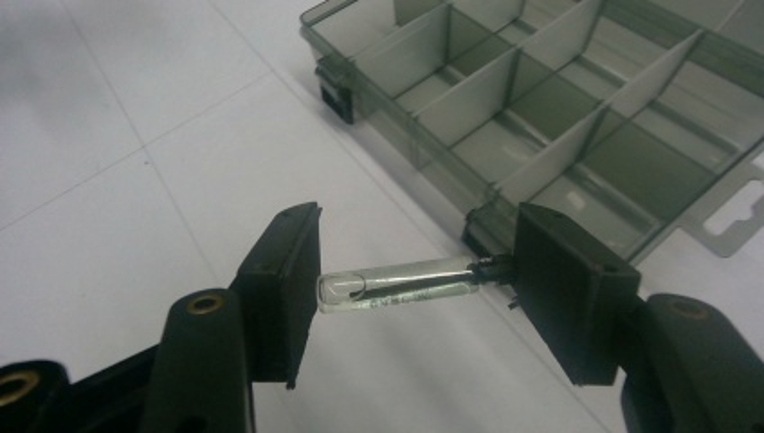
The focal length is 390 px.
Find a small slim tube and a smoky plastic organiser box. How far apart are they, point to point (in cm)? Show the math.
Small slim tube: at (364, 289), depth ~ 8.2 cm
Smoky plastic organiser box: at (577, 107), depth ~ 17.3 cm
Difference across the image ~ 11.0 cm
Depth difference = 17.3 - 8.2 = 9.1 cm
Straight-line distance = sqrt(difference across the image**2 + depth difference**2) = sqrt(11.0**2 + 9.1**2) = 14.3 cm
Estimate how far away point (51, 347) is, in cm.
18.2
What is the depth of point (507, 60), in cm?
18.4
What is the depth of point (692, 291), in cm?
16.2
